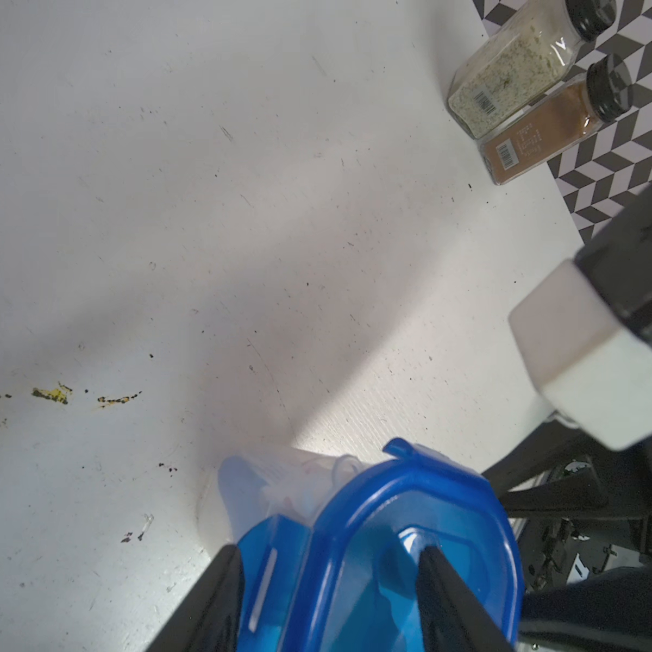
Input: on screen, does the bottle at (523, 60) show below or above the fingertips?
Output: above
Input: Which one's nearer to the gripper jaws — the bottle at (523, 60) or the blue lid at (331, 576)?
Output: the blue lid
